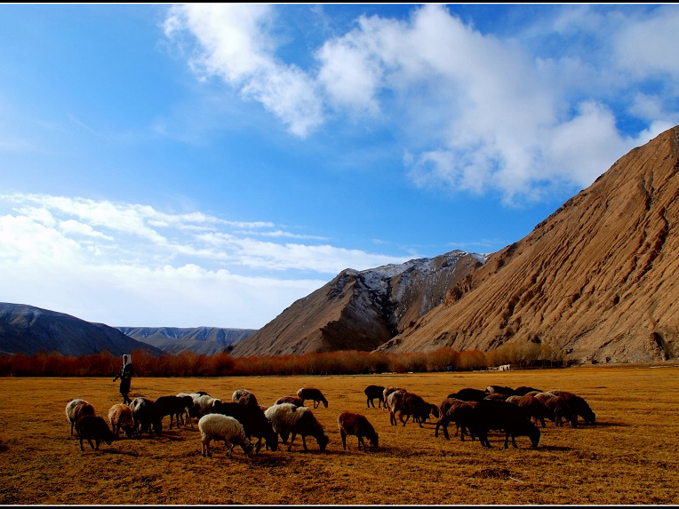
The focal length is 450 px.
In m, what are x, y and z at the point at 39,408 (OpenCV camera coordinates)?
(-14.37, 7.38, 21.74)

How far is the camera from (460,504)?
8538mm

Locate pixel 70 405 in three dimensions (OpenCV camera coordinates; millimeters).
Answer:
(-9242, 5208, 15600)

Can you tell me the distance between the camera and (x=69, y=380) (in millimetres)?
52707

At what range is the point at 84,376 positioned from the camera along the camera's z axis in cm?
7688

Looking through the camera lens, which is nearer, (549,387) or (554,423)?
(554,423)

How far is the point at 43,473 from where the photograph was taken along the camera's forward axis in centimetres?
1046

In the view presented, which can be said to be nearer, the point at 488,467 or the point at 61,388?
the point at 488,467

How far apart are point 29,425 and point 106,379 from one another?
143 ft

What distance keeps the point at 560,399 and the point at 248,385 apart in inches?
1216

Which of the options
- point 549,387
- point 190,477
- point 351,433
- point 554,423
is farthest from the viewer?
point 549,387

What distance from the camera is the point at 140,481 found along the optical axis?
9.82m

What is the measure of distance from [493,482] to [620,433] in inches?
321

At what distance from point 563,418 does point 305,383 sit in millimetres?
30296

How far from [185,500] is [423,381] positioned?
38833mm

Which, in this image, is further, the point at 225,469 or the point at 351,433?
the point at 351,433

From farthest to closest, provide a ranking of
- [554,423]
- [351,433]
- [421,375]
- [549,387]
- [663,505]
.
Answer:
[421,375]
[549,387]
[554,423]
[351,433]
[663,505]

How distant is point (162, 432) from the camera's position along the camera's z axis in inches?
631

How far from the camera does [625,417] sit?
729 inches

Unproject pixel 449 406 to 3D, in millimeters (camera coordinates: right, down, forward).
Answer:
(3688, 5117, 15215)

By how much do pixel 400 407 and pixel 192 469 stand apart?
9.02 meters

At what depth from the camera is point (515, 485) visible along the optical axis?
949cm

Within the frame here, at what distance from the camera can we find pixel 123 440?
1433cm
